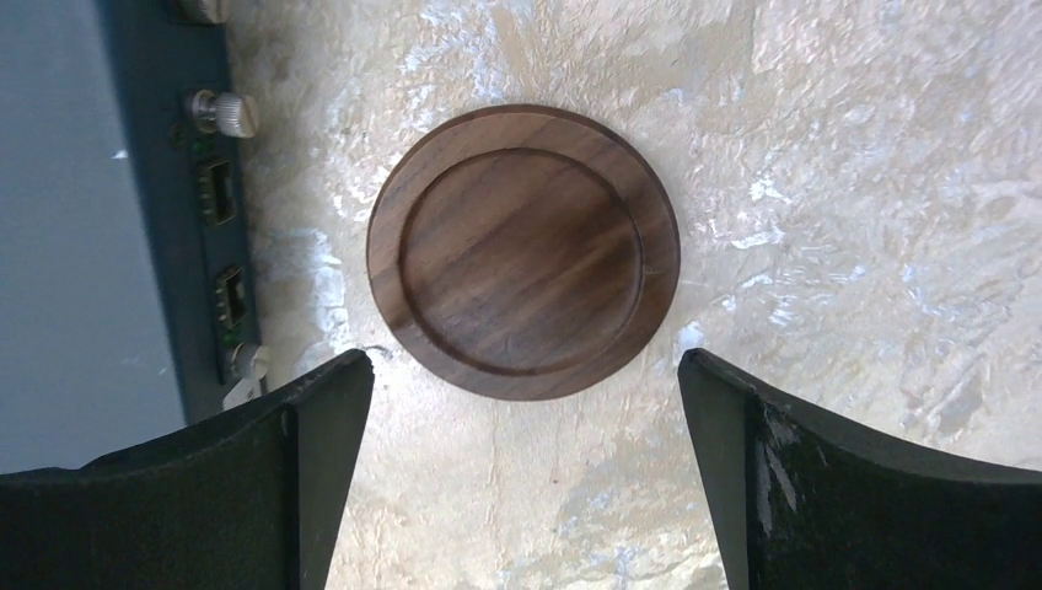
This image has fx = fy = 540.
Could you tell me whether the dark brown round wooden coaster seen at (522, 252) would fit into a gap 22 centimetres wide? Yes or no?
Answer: yes
